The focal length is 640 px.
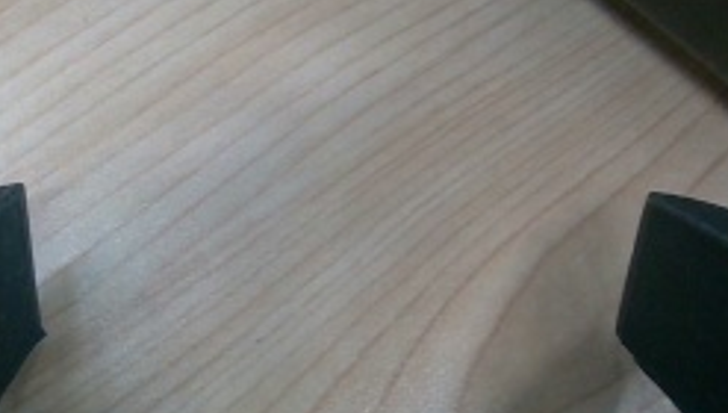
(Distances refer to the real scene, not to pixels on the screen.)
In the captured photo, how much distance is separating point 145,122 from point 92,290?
32mm

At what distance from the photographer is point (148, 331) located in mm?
94

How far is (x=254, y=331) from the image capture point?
0.098 m

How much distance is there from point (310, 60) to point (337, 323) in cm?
5.1

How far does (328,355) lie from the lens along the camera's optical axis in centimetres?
9.9

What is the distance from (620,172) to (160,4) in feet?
0.303

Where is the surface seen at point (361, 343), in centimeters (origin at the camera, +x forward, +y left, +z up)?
(10.1, 0.1, -2.1)

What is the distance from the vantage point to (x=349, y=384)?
0.320ft

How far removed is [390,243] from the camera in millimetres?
109

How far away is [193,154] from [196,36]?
26mm

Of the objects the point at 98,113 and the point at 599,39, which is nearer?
the point at 98,113

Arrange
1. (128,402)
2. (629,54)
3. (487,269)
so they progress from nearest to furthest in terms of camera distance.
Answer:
1. (128,402)
2. (487,269)
3. (629,54)

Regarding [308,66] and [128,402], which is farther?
[308,66]

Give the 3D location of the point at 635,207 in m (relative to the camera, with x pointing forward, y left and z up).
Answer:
(0.121, -0.047, 0.000)

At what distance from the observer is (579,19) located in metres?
0.139

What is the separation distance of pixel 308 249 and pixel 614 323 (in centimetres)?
5.1

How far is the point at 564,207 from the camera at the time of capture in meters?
0.118

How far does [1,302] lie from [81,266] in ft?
0.073

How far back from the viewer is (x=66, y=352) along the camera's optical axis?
0.091 meters

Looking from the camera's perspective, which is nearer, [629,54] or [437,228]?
[437,228]

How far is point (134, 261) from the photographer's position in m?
0.099

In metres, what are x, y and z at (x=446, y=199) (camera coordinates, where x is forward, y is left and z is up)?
(0.115, -0.014, 0.001)

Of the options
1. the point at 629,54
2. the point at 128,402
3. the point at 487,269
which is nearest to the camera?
the point at 128,402
